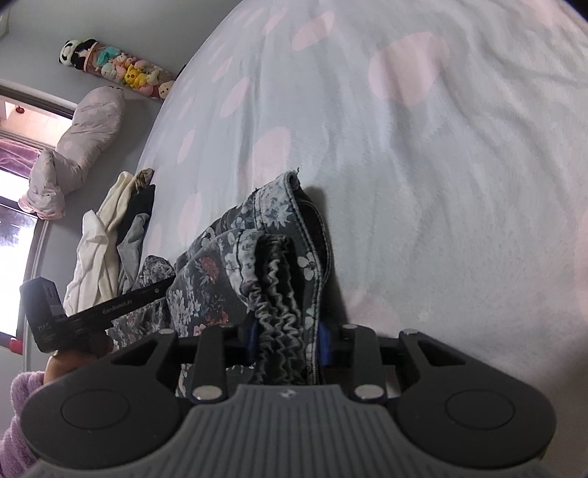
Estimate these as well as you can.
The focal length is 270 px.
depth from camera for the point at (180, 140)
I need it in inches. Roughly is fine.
18in
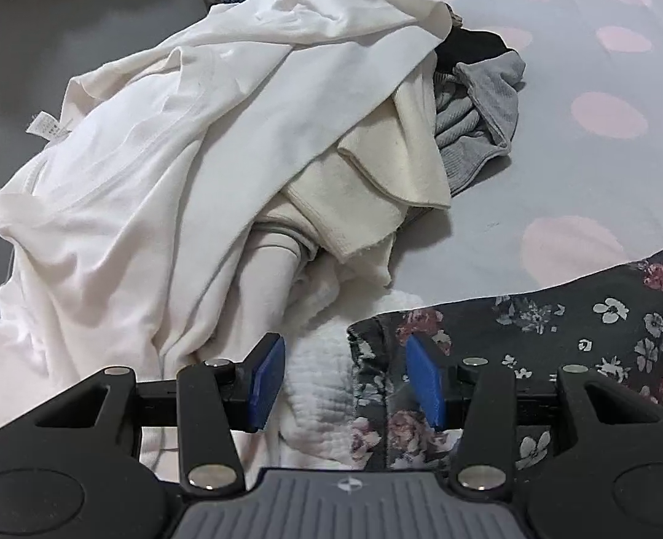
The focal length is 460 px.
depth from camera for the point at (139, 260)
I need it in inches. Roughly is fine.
7in
